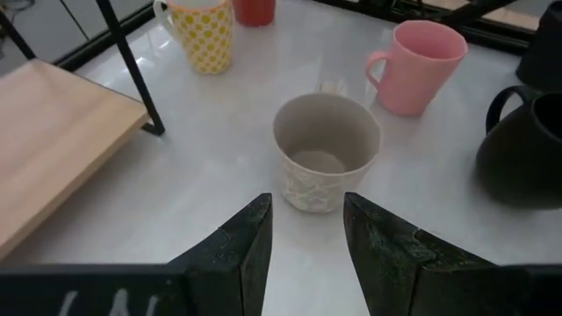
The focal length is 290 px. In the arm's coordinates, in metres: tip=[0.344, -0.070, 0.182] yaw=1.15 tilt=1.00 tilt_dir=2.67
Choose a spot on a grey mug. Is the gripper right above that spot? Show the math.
Grey mug: pixel (325, 158)
Where the gripper would land: (279, 305)
Gap right in the picture: about 0.053 m
Gap up in the picture: about 0.158 m
Picture right, in the arm's axes = (cos(yaw), sin(yaw)) = (cos(1.15), sin(1.15)) = (0.408, 0.913)
Picture up, in the arm's axes = (-sin(yaw), cos(yaw)) = (-0.913, 0.408)
Move = gap right * picture right + gap up * picture up = 0.053 * (0.408, 0.913) + 0.158 * (-0.913, 0.408) = (-0.123, 0.113) m
Goal = tip + move = (0.344, -0.070) + (-0.123, 0.113) = (0.221, 0.043) m
Length of the move = sqrt((-0.123)^2 + 0.113^2) = 0.167 m
Lined up (within 0.02 m)? 0.167 >= 0.02, so no
